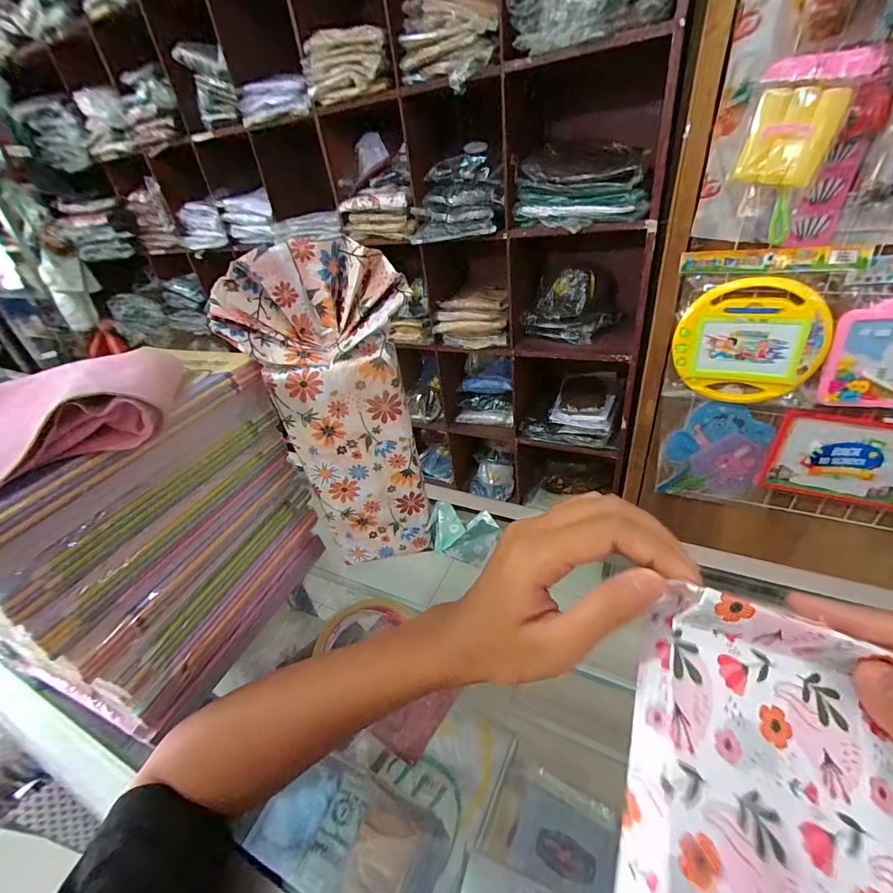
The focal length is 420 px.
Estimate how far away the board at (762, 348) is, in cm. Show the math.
Endpoints: (671, 340), (832, 340)
True size ~ 36.4 cm
Apparent size = 832 - 671 = 161 px
Distance from the camera = focal length * true size / apparent size = 420 * 36.4 / 161 = 95.0 cm
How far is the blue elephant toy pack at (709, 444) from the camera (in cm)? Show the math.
Endpoints: (659, 451), (769, 450)
True size ~ 29.6 cm
Apparent size = sqrt((769 - 659)**2 + (451 - 450)**2) = 110 px
Distance from the camera = focal length * true size / apparent size = 420 * 29.6 / 110 = 113.0 cm
